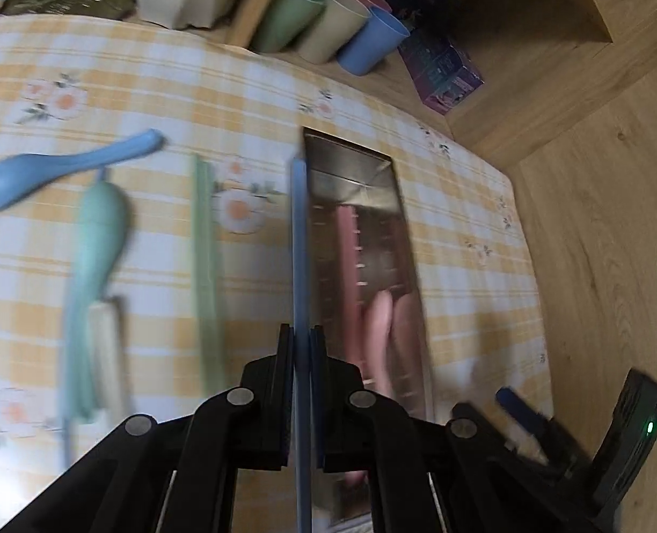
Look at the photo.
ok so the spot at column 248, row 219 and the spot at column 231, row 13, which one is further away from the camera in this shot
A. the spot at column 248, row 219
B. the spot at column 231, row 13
B.
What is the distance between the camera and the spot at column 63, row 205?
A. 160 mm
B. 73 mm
A.
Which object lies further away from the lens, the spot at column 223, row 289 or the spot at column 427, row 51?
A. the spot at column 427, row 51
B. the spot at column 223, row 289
A.
